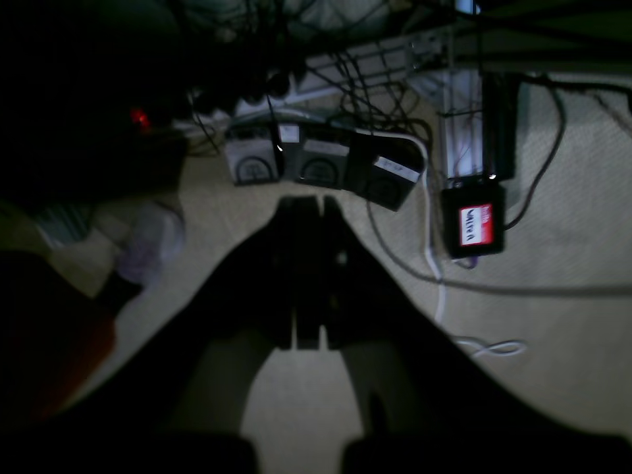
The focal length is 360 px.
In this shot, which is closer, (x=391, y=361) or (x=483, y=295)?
(x=391, y=361)

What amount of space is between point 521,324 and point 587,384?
197mm

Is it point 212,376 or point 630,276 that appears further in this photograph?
point 630,276

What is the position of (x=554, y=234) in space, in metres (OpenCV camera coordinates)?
(0.362, -0.005, 0.555)

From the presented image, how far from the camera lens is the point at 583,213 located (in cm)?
53.8

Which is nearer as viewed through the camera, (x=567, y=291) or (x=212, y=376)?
(x=212, y=376)

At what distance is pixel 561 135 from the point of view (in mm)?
494

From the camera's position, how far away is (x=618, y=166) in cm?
50.4

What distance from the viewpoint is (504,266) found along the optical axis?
0.587 metres

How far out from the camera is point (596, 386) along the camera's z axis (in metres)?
0.674

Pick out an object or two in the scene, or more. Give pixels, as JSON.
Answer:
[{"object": "red-labelled black box", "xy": [475, 224]}]

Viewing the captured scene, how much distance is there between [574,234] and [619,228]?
6.1cm

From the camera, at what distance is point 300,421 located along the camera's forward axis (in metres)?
0.740

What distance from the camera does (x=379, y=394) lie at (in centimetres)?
7.4

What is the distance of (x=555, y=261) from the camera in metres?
0.573

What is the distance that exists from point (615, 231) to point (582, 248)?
0.157 ft

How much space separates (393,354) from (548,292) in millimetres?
651

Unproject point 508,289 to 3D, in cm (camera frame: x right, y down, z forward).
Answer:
(31.9, 8.7, 60.3)
